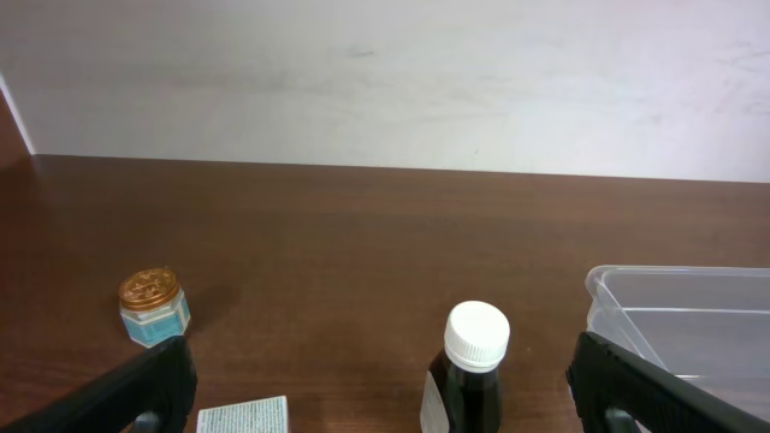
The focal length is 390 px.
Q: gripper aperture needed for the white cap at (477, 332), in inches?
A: 1.1 inches
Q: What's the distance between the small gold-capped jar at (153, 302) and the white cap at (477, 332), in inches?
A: 9.1 inches
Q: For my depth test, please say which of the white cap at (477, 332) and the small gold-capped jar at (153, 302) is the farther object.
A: the small gold-capped jar
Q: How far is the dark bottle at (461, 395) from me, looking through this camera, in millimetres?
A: 192 millimetres
